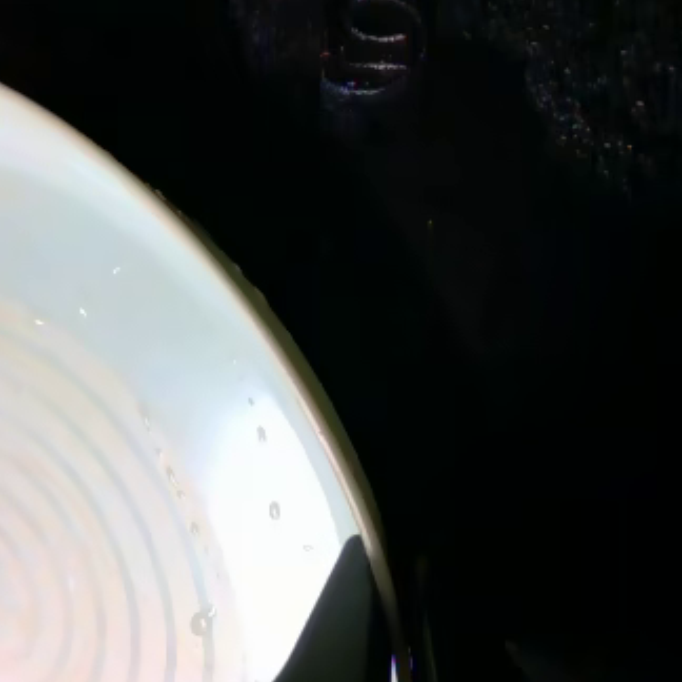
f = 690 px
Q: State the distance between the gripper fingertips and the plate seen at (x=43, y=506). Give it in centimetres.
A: That's about 6.1 cm.
